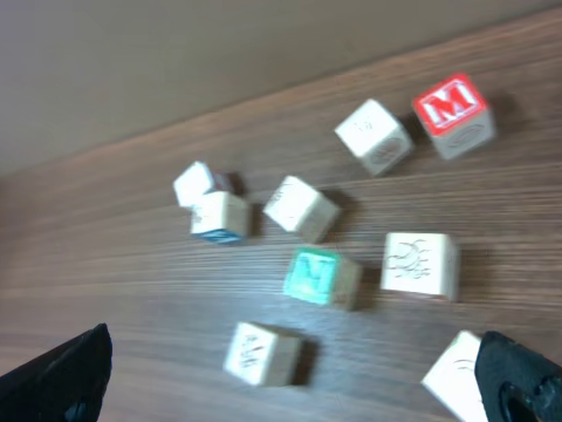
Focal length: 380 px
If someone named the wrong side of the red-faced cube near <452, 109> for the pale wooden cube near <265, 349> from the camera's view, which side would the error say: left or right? right
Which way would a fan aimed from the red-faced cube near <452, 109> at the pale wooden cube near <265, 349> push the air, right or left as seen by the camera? left
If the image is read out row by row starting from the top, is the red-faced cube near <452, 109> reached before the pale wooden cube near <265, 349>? yes
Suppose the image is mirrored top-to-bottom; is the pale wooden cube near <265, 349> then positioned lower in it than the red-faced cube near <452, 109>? no
